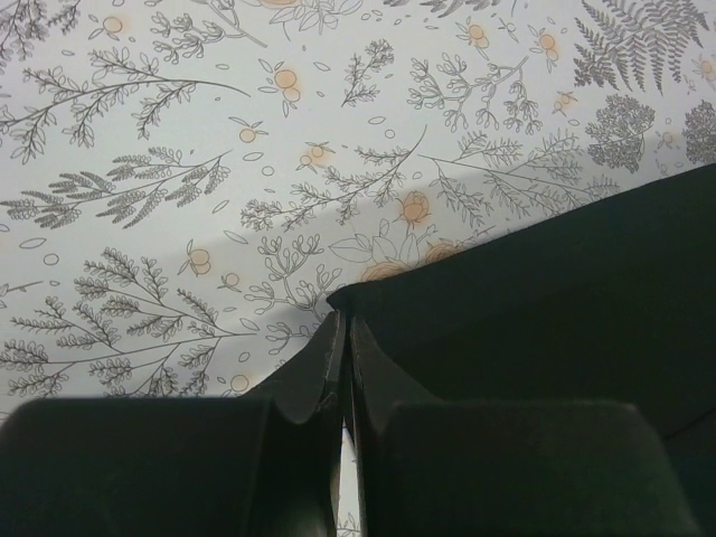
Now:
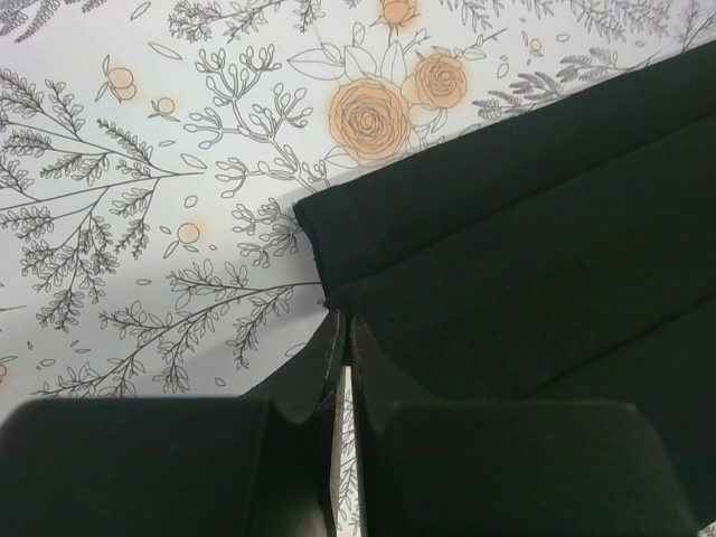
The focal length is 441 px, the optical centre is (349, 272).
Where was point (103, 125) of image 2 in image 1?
[181, 294]
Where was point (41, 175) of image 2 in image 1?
[128, 332]
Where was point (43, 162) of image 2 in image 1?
[130, 322]
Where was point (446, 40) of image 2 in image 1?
[450, 234]
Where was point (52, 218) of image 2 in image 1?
[131, 368]
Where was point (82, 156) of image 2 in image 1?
[162, 317]
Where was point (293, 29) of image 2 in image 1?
[335, 223]
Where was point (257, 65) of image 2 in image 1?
[305, 249]
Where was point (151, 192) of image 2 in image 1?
[213, 349]
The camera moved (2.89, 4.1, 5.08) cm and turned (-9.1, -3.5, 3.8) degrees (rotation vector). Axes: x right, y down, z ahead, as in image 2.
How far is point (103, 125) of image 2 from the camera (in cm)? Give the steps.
Match in image 1: (181, 294)
Lens distortion: small
Corrected for the turn = (181, 294) rotated by (9.1, 3.5, -3.8) degrees = (210, 234)
Parallax in y = 234 - 125 = 109 px
Pixels from centre = 234 - 272 = -38 px
Depth = (focal length × move down - pixels from centre × move ahead) / parallax = (441 × 4.1 - (-38) × 5.08) / 109 = (1808.1 - (-193.04)) / 109 = 2001.14 / 109 = 18.4 cm
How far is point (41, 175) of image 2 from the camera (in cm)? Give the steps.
Match in image 1: (128, 332)
Lens distortion: small
Corrected for the turn = (128, 332) rotated by (9.1, 3.5, -3.8) degrees = (165, 274)
Parallax in x = 165 - 41 = 124 px
Pixels from centre = 165 - 349 = -184 px
Depth = (focal length × move right - pixels from centre × move ahead) / parallax = (441 × 2.89 - (-184) × 5.08) / 124 = (1274.49 - (-934.72)) / 124 = 2209.21 / 124 = 17.8 cm
